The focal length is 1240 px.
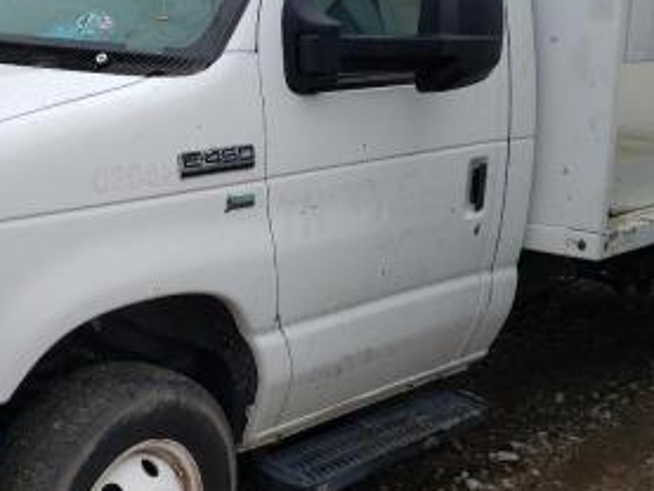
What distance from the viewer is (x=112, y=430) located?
291 centimetres

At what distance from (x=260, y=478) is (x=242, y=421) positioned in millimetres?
279

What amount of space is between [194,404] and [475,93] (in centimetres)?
143

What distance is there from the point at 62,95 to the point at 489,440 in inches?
113

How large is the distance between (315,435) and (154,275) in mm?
1198

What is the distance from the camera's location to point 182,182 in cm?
301

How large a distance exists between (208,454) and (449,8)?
134 centimetres

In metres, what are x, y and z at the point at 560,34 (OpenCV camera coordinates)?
(0.77, -0.70, 4.21)

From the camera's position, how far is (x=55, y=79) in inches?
116

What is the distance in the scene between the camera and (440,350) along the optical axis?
13.6ft

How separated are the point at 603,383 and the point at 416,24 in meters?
2.80

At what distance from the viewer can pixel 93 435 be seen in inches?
113

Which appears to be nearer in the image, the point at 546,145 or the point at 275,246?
the point at 275,246

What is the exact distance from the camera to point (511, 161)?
13.6 feet

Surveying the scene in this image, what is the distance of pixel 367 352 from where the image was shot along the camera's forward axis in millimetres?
3744

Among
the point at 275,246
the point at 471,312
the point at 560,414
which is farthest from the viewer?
the point at 560,414

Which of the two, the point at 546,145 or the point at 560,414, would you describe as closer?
the point at 546,145

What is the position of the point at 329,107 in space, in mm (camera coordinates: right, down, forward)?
(5, -377, 3401)

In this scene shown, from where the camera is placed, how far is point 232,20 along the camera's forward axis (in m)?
3.14

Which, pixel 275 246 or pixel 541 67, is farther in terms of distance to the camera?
pixel 541 67

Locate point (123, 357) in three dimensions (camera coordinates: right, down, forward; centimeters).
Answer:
(-54, 30, 326)

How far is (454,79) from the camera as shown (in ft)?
11.6

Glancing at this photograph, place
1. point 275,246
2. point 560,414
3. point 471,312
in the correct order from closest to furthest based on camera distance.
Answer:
point 275,246 → point 471,312 → point 560,414
